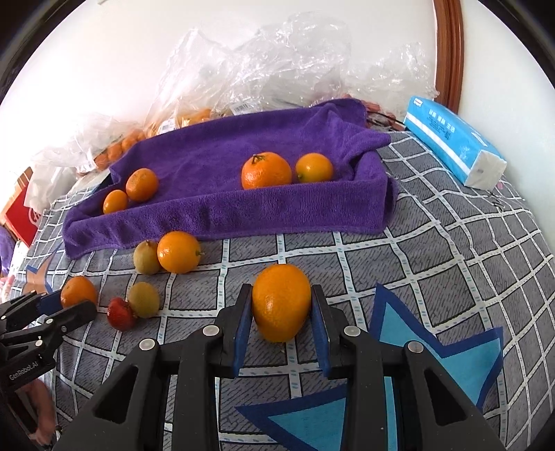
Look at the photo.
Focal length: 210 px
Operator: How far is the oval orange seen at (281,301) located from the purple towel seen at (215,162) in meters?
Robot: 0.210
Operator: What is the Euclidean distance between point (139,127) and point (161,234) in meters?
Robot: 0.415
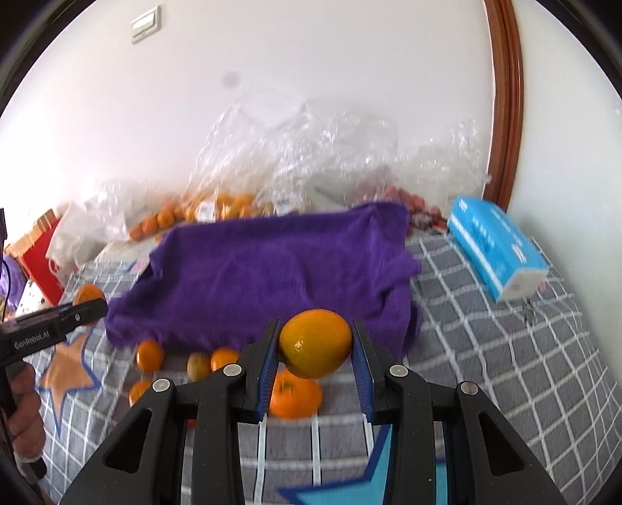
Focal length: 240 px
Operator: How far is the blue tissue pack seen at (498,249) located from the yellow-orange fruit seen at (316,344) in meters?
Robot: 0.254
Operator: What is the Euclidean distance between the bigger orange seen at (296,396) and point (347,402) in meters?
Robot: 0.050
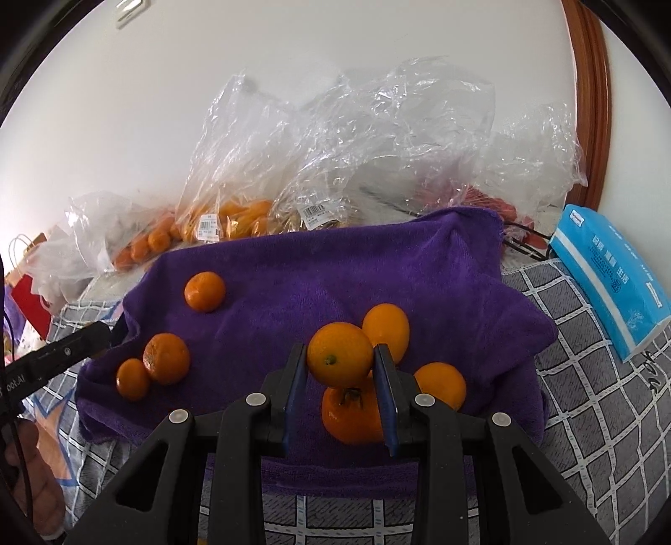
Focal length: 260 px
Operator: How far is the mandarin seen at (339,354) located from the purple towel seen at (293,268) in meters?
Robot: 0.160
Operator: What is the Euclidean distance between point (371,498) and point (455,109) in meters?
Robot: 0.283
